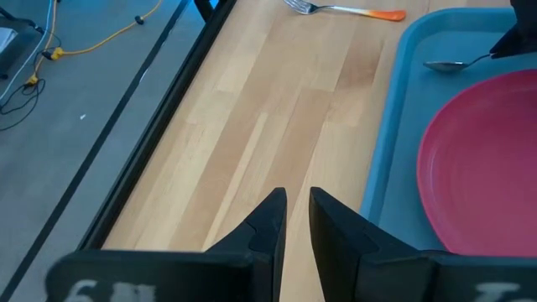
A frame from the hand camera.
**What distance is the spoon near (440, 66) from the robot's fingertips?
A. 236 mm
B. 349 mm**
B. 349 mm

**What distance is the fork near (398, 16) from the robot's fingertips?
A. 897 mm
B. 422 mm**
B. 422 mm

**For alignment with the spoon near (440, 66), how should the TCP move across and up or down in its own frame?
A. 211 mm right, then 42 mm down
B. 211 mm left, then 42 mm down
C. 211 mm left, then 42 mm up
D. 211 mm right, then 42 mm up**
D. 211 mm right, then 42 mm up

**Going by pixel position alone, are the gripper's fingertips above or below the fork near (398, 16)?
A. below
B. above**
A. below

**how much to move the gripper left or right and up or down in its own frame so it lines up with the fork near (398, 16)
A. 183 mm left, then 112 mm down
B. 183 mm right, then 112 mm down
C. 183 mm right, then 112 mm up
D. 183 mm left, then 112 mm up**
C. 183 mm right, then 112 mm up

